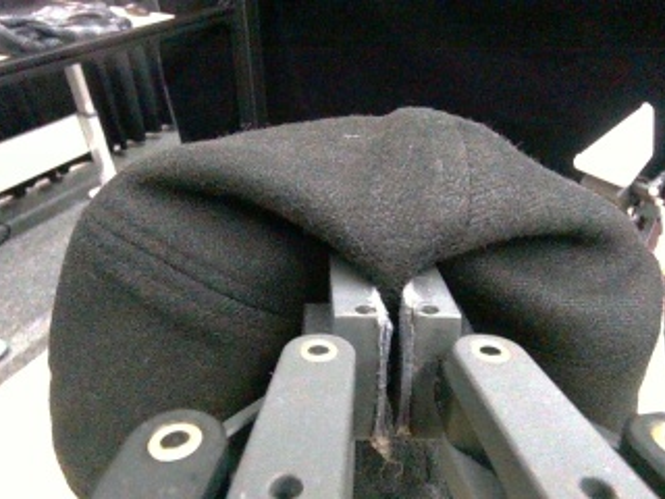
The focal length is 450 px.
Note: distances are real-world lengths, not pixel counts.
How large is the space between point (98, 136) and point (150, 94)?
73.0 cm

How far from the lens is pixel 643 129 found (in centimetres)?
38.5

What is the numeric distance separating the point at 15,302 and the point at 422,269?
1.737 m

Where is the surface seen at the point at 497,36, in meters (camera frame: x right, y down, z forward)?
(0.456, -0.589, 1.235)

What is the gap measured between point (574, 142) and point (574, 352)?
1.418 meters

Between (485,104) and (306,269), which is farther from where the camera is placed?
(485,104)

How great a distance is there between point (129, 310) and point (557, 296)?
9.4cm

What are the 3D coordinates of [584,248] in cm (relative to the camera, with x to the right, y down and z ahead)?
(5.6, 0.0, 9.9)

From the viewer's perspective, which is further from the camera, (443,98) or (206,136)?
(206,136)

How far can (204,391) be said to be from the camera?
0.355ft

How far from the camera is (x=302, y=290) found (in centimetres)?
11.0

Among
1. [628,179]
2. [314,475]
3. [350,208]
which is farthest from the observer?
[628,179]

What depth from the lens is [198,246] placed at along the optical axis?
9.9 centimetres

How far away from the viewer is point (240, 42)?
147.3 centimetres

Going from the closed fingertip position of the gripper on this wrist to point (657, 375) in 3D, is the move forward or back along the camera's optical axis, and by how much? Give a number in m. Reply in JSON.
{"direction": "forward", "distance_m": 0.361}

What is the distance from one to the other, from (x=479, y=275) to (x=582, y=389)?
1.38 inches

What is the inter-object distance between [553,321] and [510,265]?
0.015 meters

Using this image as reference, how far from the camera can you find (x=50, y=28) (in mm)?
1069

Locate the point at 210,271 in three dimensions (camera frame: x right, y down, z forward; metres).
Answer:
(-0.027, 0.005, 0.099)

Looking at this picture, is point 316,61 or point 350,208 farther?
point 316,61

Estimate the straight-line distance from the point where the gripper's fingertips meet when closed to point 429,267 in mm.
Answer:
20

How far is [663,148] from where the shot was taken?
1189mm

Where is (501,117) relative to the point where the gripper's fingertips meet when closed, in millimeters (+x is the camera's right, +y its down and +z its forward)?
(504, -409, 1249)

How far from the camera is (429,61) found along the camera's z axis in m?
1.361

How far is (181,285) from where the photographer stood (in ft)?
0.320

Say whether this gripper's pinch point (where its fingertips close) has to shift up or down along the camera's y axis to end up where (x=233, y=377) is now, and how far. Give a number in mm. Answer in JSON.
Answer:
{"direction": "down", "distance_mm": 23}

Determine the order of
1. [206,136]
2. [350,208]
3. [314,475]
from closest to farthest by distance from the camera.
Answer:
[314,475] → [350,208] → [206,136]
